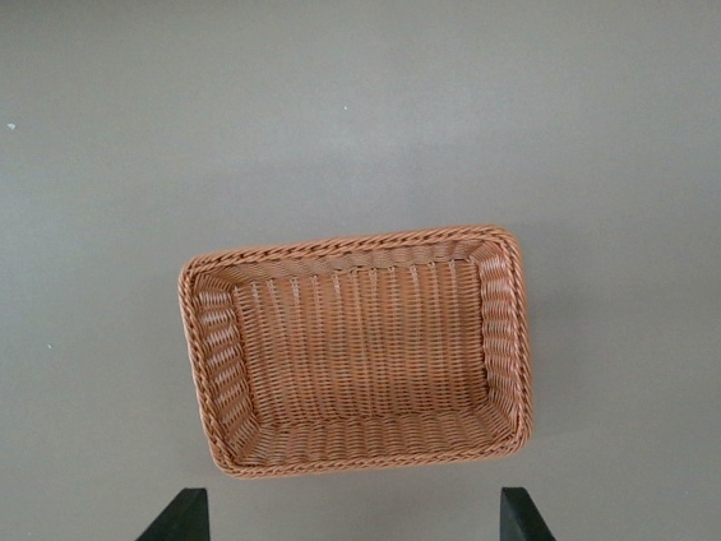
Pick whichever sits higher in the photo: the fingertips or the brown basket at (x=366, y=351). The brown basket at (x=366, y=351).
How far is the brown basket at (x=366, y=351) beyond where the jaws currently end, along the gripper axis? 15.6 inches.
